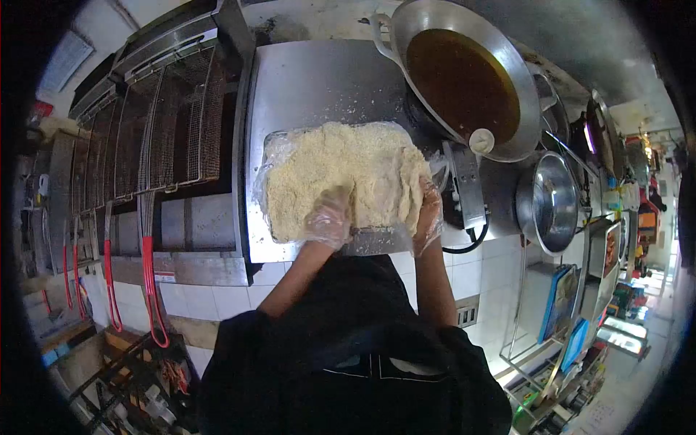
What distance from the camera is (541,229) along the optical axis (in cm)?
67.5

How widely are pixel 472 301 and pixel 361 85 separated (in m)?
1.72

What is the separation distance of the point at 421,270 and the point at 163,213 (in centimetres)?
79.3

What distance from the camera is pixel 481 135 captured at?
33.6 centimetres

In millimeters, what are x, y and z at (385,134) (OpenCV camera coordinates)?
(76, -201, 519)

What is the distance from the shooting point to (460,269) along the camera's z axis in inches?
59.64

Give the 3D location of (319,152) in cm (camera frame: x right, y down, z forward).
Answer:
(-8.3, -15.3, 51.6)

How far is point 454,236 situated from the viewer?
634mm

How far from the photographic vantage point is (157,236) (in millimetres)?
484

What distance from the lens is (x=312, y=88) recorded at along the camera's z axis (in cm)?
55.4

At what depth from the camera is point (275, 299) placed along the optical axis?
386 mm

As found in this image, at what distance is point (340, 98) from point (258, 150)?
27.1cm

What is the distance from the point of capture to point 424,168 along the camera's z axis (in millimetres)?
382

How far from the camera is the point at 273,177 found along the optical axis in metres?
0.50

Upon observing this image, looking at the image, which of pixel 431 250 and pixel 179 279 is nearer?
pixel 431 250

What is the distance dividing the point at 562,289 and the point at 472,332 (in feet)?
2.92

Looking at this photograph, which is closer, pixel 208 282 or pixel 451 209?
pixel 208 282

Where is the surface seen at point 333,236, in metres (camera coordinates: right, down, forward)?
(-0.041, 0.037, 0.431)

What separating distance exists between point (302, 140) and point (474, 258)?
4.975ft

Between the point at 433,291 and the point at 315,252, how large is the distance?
0.25 metres
